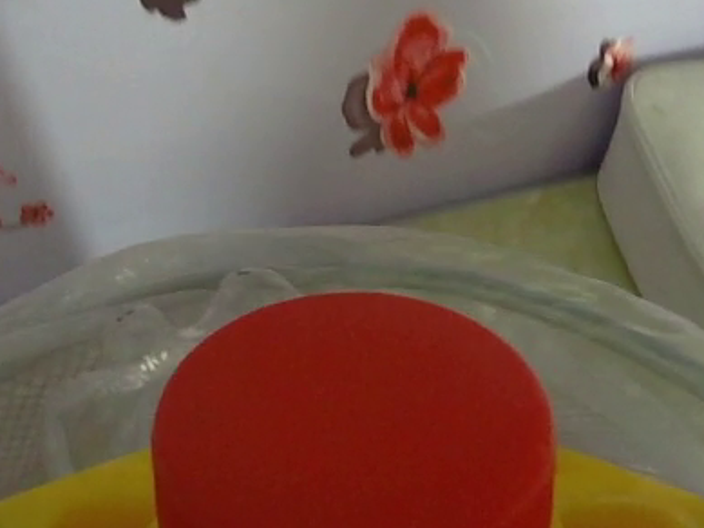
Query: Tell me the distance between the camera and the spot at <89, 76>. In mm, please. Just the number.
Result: 389
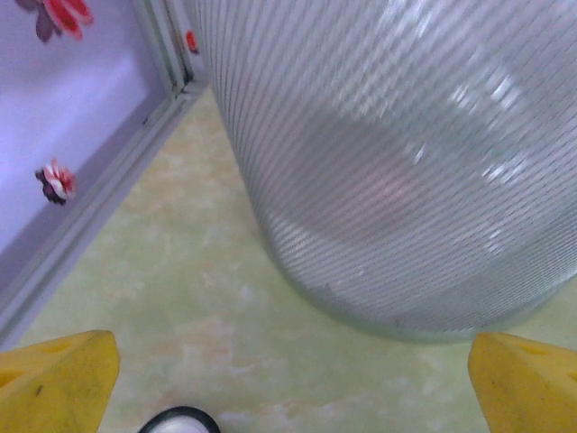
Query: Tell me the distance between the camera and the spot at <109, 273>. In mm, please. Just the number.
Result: 247
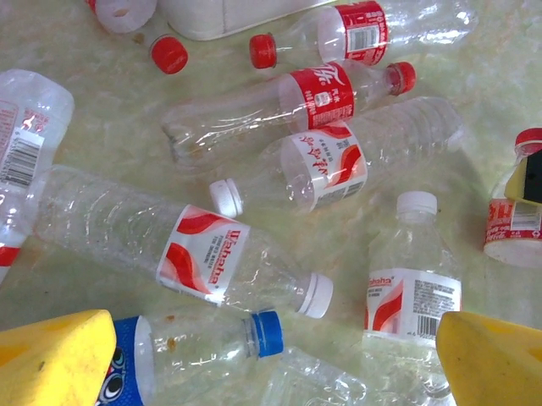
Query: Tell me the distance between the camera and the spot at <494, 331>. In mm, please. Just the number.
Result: 79
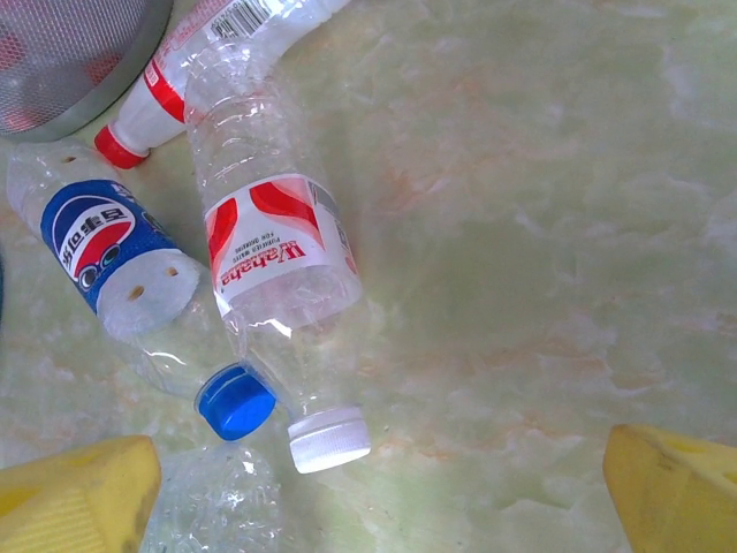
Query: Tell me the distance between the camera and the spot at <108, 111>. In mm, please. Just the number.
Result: 358
